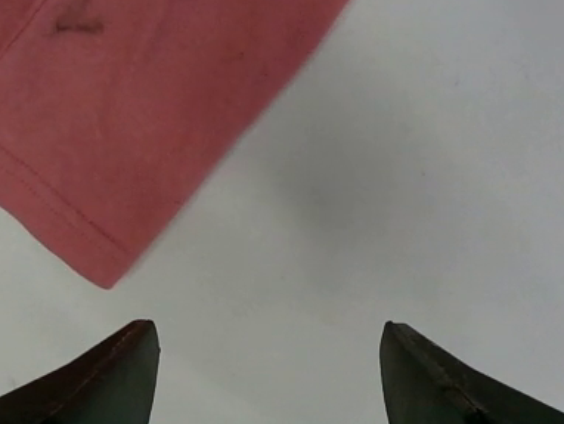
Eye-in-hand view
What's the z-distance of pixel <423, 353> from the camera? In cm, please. Roughly 11.2cm.
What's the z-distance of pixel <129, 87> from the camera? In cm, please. Roughly 21.4cm.
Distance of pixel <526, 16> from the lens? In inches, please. Roughly 9.1in.
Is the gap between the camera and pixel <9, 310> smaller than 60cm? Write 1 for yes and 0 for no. 1
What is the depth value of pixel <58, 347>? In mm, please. Roughly 264mm.
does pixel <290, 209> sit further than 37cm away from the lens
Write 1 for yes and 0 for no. 0
